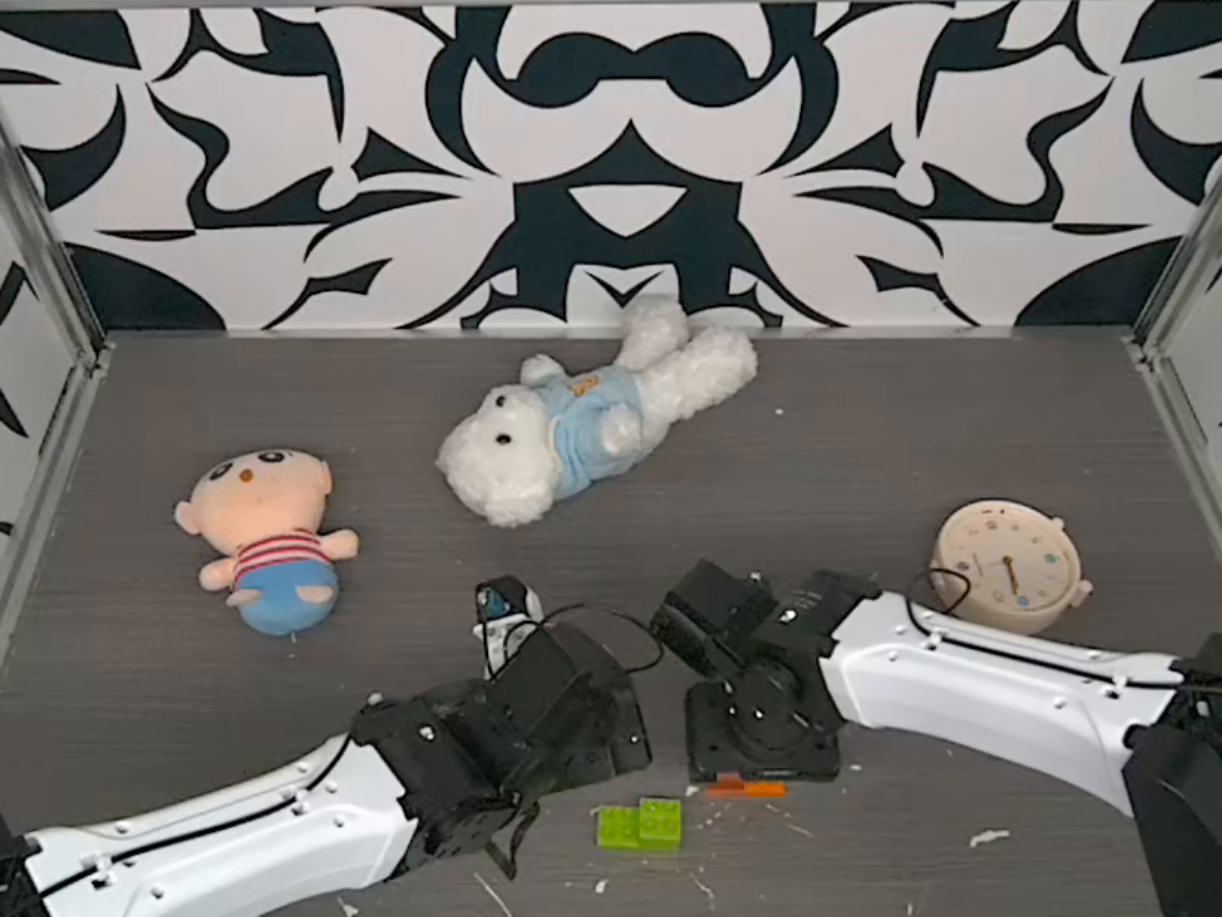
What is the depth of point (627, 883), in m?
0.865
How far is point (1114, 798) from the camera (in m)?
0.510
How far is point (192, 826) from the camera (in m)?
0.491
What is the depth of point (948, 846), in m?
0.880
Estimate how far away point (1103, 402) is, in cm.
121.4
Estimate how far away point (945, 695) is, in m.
0.568
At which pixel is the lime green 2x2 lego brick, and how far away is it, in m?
(657, 818), 0.868 m
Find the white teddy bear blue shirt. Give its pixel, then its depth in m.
(529, 442), 1.024 m
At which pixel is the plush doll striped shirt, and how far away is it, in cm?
(270, 505), 99.0 cm
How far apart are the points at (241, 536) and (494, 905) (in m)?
0.380
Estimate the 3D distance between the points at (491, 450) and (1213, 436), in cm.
77.3
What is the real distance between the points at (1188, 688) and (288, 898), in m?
0.422
